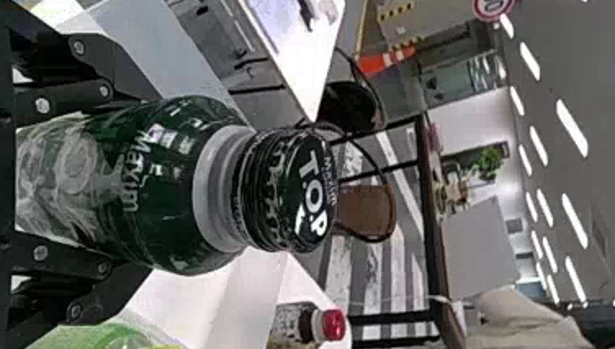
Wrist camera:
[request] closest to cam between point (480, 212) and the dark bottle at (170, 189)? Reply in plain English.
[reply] That would be the dark bottle at (170, 189).
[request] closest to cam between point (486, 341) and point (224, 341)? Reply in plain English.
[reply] That would be point (224, 341).
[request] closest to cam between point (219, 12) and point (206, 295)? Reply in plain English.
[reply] That would be point (206, 295).
